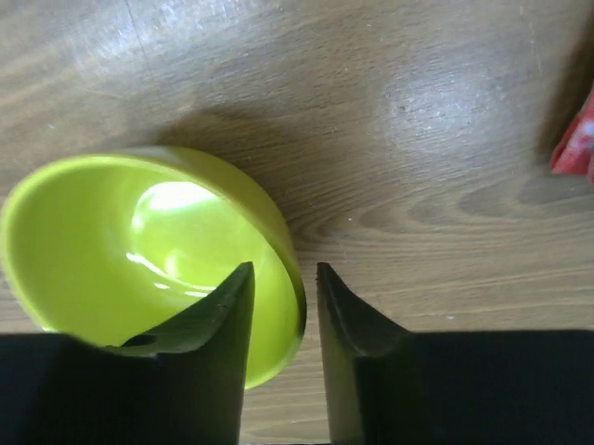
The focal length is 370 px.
The camera depth at the point at column 248, row 261 is 16.2 cm.
The camera depth at the lime-green bowl at pixel column 122, row 233 is 16.8 cm.
The estimated distance from the lime-green bowl at pixel column 122, row 233 to the point at column 248, row 261 is 6.1 cm.
The point at column 138, row 232 is at a depth of 17.1 cm.
From the camera's viewpoint, the closer of the point at column 562, row 112 and the point at column 44, row 141 is the point at column 562, row 112.
Relative to the camera, the point at column 375, row 313 sits at a depth of 9.2 cm.
The segment joining the point at column 375, row 313 and the point at column 44, row 141 has a length of 16.2 cm.
